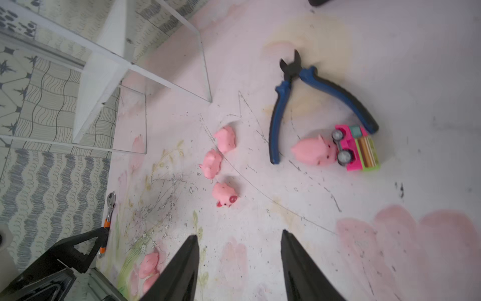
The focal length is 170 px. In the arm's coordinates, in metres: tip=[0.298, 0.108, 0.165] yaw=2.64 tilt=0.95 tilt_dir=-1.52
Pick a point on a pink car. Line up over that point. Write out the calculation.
Pink car: pixel (357, 148)
Where the gripper would land: (308, 222)
Gap right in the image ≈ 0.063 m
Gap up in the image ≈ 0.070 m
Image right, in the arm's axes = (cos(yaw), sin(yaw)) = (cos(2.64), sin(2.64)) = (-0.877, 0.481)
Image up, in the arm's axes = (-sin(yaw), cos(yaw)) = (-0.481, -0.877)
Move = gap right × image right + gap up × image up = 0.063 × (-0.877, 0.481) + 0.070 × (-0.481, -0.877) = (-0.089, -0.031) m
Target = tip + move = (0.298, 0.108) + (-0.089, -0.031) = (0.209, 0.077) m
Length of the move = √((-0.089)² + (-0.031)²) = 0.094 m
Lined up to begin with (within 0.02 m)? 0.094 ≥ 0.02, so no
